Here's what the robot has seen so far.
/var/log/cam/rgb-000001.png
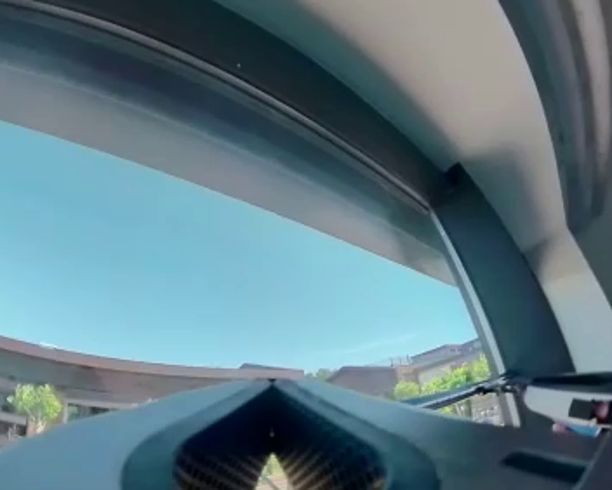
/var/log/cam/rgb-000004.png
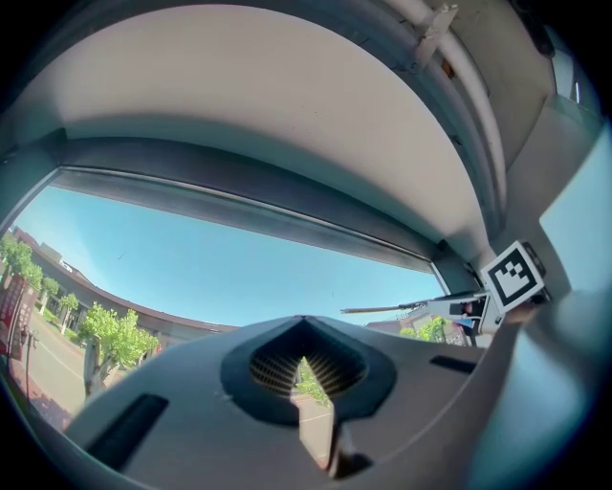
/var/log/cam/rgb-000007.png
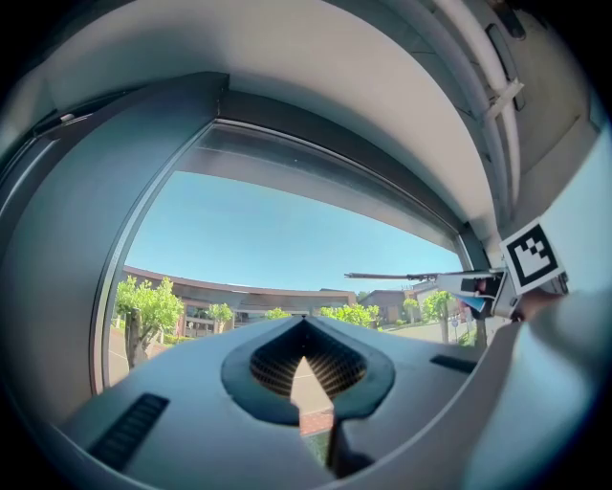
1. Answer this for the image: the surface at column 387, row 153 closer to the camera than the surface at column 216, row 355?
no
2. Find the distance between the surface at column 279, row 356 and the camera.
2.9 in
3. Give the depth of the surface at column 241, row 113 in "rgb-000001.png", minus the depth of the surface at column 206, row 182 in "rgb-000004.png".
4.7 in
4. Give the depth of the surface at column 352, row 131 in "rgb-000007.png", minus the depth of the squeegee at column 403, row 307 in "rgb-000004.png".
5.3 in
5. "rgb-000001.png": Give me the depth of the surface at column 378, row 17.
12.8 in
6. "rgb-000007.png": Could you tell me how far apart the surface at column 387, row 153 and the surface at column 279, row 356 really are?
24.9 in
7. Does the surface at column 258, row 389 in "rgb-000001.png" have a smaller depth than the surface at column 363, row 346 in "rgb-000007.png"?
no
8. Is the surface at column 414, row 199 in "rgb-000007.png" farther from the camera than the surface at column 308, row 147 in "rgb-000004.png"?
yes
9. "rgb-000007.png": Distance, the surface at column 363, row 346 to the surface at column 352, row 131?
21.1 in
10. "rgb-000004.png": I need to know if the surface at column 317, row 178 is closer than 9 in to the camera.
no
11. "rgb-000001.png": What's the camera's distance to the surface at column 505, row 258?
19.1 in
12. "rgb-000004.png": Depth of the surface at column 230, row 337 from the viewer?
2.6 in
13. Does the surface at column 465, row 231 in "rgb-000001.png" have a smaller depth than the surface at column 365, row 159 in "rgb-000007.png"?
no
